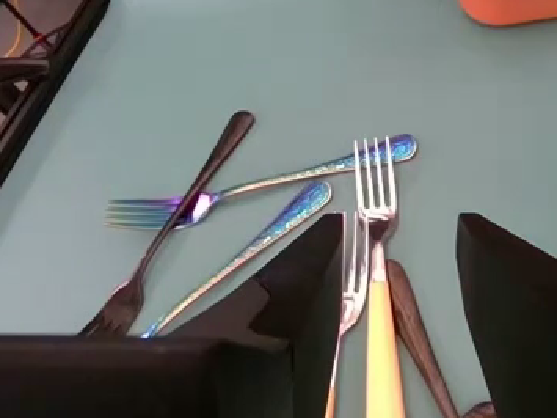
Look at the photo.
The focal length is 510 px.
For the fingertips to be even with the orange-handled fork at 377,252, the arm must advance 15.3 cm.
Projected onto the approach axis, the distance from the fingertips to the dark spoon at 182,211 comes to 20.3 cm.
The lateral shift required before the jaws line up with the dark spoon at 182,211 is 12.2 cm to the left.
In the tool frame, the up-or-down offset from the tool line to the orange-handled fork at 377,252 is 9.9 cm down.
